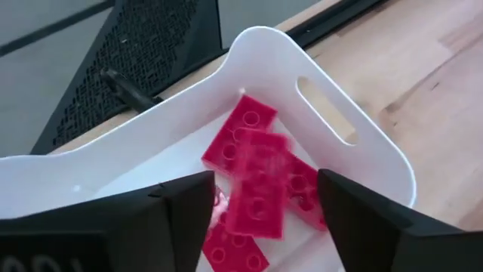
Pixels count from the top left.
[request] how far till the fingertips are even with the red block seen at [252, 115]
[reply] ~3.9 inches
